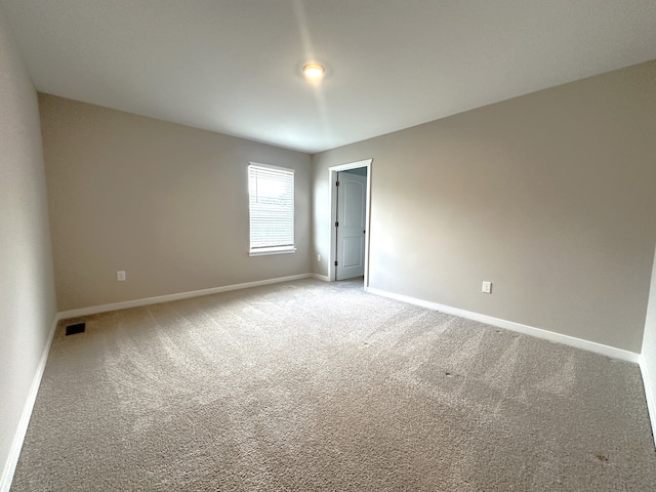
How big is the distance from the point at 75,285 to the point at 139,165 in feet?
5.10

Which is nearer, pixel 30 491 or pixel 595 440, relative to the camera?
pixel 30 491

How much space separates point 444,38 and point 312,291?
11.2 ft

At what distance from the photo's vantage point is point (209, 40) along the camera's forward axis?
1907 mm

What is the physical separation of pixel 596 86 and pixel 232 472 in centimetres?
375

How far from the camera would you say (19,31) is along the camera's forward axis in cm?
182

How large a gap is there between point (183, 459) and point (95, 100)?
3.56 meters

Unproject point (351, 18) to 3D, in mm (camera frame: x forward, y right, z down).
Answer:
(1695, 145, -1427)

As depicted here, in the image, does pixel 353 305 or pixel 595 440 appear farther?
pixel 353 305

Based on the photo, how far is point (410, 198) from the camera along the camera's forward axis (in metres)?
3.69

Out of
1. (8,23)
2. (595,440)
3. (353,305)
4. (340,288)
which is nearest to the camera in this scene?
(595,440)

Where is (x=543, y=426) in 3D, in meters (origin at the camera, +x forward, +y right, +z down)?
(1.52, 1.22, 1.02)

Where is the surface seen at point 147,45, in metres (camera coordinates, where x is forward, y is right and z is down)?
(1.97, -1.32, -1.46)

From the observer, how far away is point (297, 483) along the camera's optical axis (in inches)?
46.2

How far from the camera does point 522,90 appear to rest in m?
2.57

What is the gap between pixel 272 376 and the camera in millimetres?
1975

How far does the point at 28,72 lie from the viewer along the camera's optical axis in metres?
2.31

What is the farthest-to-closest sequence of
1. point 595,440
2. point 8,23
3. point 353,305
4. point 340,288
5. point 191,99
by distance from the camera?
point 340,288 > point 353,305 > point 191,99 > point 8,23 > point 595,440

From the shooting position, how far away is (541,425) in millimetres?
1532

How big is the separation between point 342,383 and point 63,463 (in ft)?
4.85

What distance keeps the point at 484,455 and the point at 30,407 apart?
8.31ft

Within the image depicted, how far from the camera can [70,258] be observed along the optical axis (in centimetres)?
297

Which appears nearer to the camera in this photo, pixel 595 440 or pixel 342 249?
pixel 595 440
